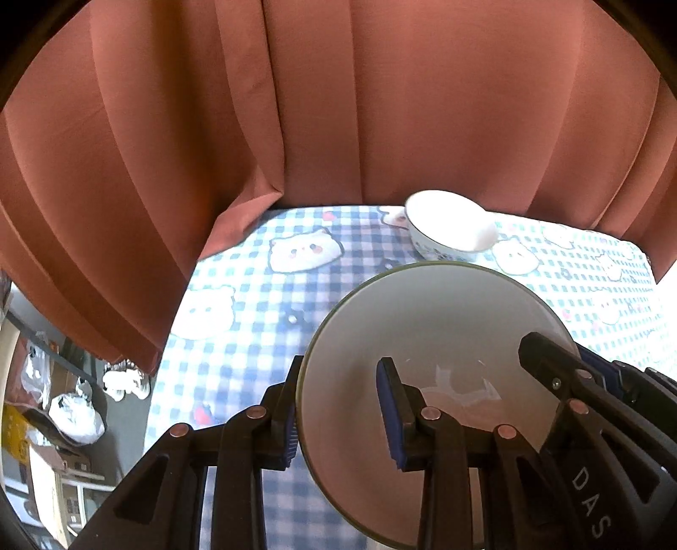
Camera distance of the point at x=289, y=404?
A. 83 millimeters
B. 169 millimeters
A
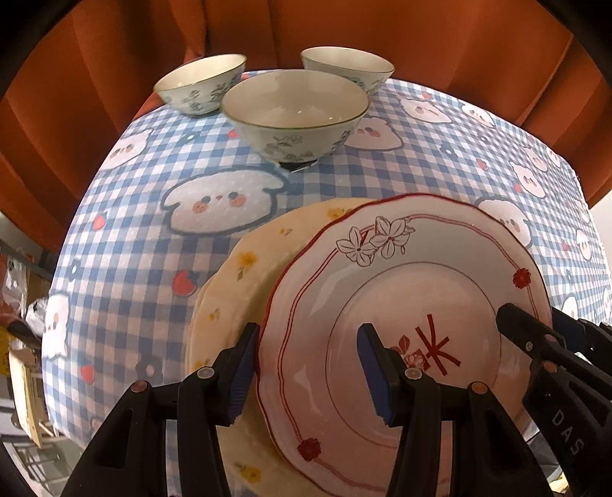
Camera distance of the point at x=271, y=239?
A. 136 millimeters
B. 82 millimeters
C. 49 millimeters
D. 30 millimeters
A
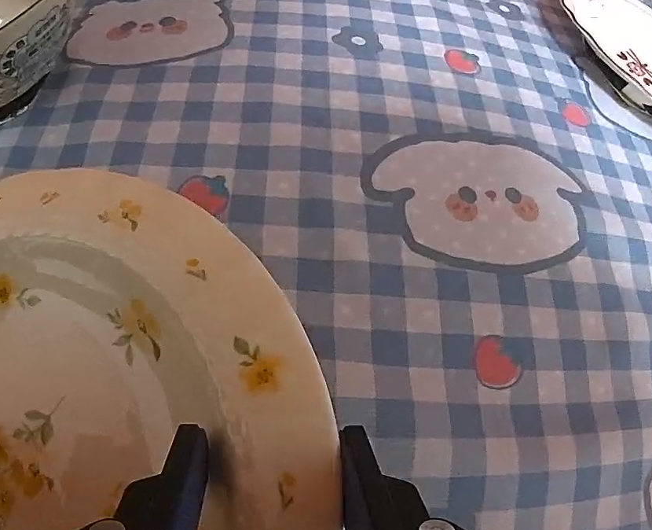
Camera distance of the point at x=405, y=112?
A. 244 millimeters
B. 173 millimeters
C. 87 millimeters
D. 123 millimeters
A
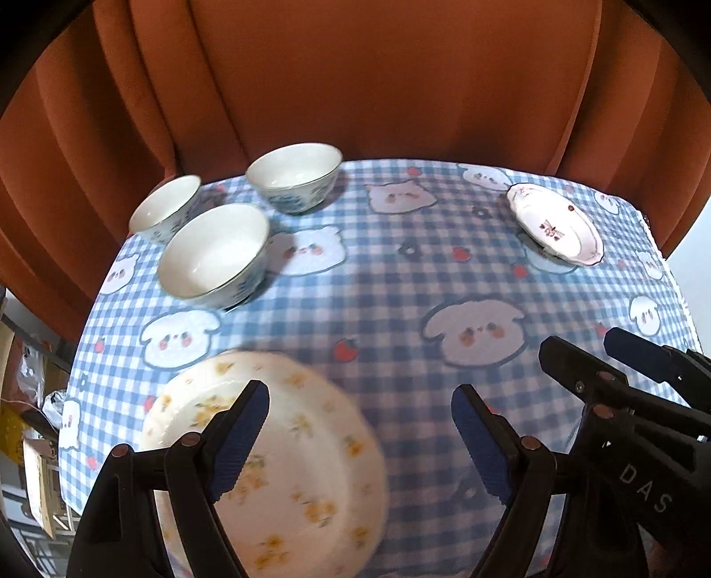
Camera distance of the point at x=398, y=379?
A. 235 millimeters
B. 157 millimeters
A
